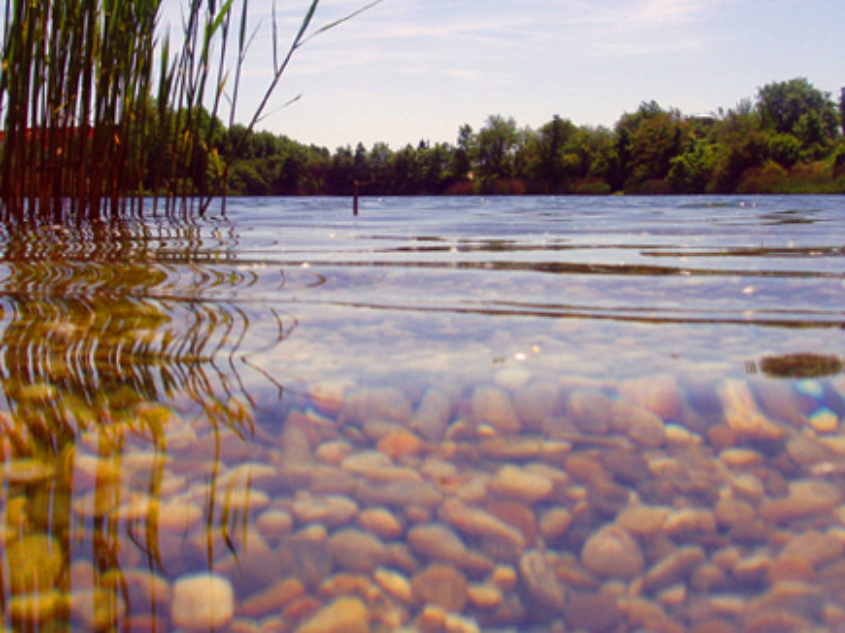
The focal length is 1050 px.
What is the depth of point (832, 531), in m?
0.816
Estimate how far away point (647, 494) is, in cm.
87.2
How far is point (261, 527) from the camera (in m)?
0.833
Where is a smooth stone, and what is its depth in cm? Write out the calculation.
Position in the image: (445, 546)
Edge pixels: (410, 531), (490, 569)
Apparent span = √((490 - 410)² + (569 - 531)²) = 89 px
Actual span ≈ 6.9 cm
Distance = focal length × actual span / apparent span = 1050 × 6.9 / 89 = 81.4 cm
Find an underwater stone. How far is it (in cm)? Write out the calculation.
Position in the image: (744, 414)
Edge pixels: (721, 385), (768, 439)
Apparent span = √((768 - 721)² + (439 - 385)²) = 72 px
Actual span ≈ 6.9 cm
Distance = focal length × actual span / apparent span = 1050 × 6.9 / 72 = 100.6 cm
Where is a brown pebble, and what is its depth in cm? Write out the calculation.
Position in the image: (272, 599)
Edge pixels: (241, 614), (302, 585)
Apparent span = √((302 - 241)² + (614 - 585)²) = 68 px
Actual span ≈ 4.8 cm
Distance = focal length × actual span / apparent span = 1050 × 4.8 / 68 = 74.1 cm
